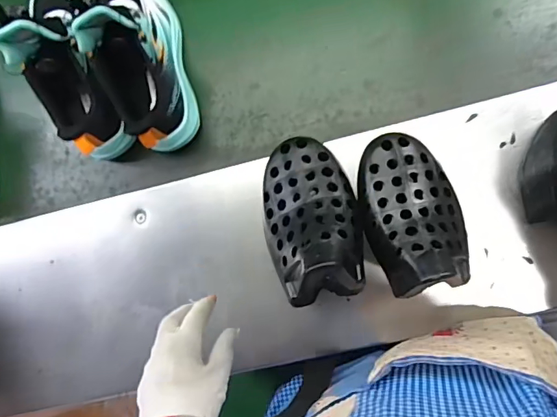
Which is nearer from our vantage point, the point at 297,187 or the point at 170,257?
the point at 297,187

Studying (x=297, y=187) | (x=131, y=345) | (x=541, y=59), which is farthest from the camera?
(x=131, y=345)

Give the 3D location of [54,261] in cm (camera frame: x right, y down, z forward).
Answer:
(-27.4, 6.5, 58.4)

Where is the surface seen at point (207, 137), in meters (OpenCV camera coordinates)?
(-0.087, -0.088, 0.581)

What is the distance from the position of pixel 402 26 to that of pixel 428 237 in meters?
0.319

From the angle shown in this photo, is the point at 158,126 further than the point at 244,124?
No

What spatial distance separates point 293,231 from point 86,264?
343 millimetres

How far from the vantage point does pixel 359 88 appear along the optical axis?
0.539m

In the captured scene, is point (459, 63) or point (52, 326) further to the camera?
point (52, 326)

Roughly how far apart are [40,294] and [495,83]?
0.604 m

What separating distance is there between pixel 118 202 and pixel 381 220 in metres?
0.354

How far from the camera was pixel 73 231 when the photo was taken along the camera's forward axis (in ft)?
1.914

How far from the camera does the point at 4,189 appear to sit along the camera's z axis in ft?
2.086

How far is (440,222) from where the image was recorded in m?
0.343

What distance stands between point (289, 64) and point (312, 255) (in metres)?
0.318

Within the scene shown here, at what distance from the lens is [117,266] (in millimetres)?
570

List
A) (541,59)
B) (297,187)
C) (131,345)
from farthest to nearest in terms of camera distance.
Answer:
(131,345) > (541,59) > (297,187)

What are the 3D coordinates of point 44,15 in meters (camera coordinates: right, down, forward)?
(-0.275, -0.228, 0.568)

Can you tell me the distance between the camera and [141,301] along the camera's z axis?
56.7cm

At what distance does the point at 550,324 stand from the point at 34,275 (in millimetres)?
664

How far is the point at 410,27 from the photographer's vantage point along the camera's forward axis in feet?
1.766

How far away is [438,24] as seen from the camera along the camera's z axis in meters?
0.532

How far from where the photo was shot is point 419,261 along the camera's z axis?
0.320 metres
